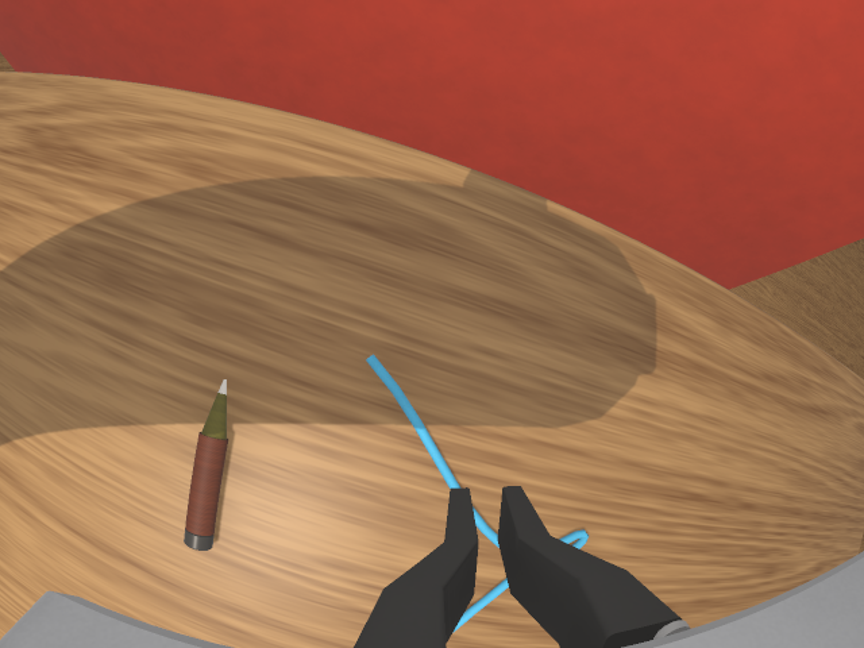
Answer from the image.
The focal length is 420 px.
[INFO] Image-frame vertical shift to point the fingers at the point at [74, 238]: up
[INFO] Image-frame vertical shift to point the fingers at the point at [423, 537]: down
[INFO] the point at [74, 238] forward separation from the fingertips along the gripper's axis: 15.1 cm
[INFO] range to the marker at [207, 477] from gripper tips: 17.9 cm
